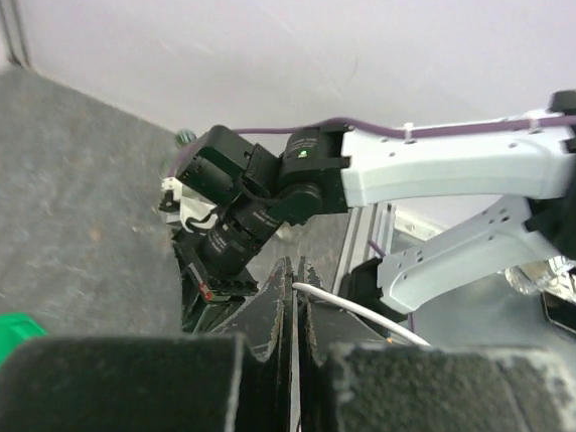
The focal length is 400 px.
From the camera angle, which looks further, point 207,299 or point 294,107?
point 294,107

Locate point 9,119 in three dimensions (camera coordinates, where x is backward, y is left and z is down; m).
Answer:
(-0.677, 0.471, -0.164)

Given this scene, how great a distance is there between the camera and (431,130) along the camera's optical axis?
1.103 feet

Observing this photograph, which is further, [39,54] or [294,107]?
[39,54]

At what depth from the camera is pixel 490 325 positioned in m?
0.694

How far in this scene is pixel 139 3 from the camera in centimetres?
65.9

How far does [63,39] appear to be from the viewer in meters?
0.747

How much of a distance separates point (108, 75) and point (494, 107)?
0.705m

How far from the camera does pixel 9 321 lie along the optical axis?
443 millimetres

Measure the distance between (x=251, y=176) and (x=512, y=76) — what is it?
45.3 centimetres

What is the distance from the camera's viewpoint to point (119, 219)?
61.9 cm

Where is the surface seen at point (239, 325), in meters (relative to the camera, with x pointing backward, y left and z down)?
(-0.086, 0.011, 0.024)

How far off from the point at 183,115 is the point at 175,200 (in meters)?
0.371

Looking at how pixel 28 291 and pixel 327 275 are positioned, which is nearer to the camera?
pixel 28 291

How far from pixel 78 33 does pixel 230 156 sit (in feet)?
1.839

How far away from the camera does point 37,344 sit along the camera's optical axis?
0.034 m

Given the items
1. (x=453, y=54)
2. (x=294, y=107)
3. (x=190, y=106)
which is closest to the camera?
(x=453, y=54)

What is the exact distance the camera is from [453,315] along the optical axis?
0.684 m

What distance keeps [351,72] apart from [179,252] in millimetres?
403

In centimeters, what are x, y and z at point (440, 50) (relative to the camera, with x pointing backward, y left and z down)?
(-57.7, -22.7, -24.6)

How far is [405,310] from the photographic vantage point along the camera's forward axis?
479 millimetres

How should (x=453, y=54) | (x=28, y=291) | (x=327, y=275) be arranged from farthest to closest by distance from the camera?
(x=327, y=275) > (x=453, y=54) > (x=28, y=291)

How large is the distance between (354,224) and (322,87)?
0.855ft
